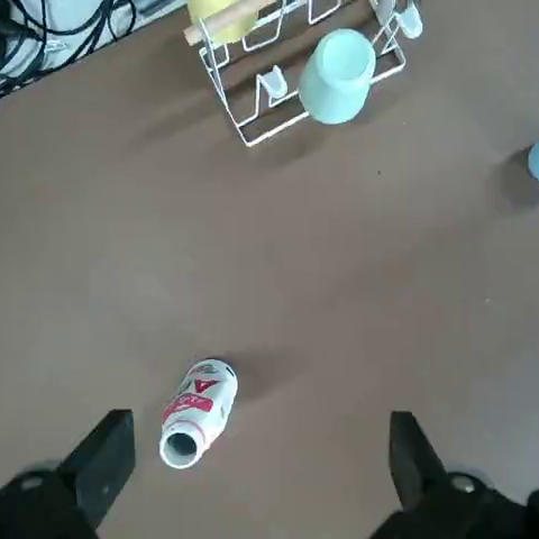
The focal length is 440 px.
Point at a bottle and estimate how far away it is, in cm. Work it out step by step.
Position in the image: (197, 409)
Opposite edges: (172, 400), (224, 429)
Apparent span = √((224 - 172)² + (429 - 400)²) = 60 px
Actual span ≈ 6.1 cm
Distance = focal length × actual span / apparent span = 440 × 6.1 / 60 = 44.7 cm
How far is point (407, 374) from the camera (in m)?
0.582
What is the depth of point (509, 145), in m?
0.570
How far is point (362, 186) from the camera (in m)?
0.566
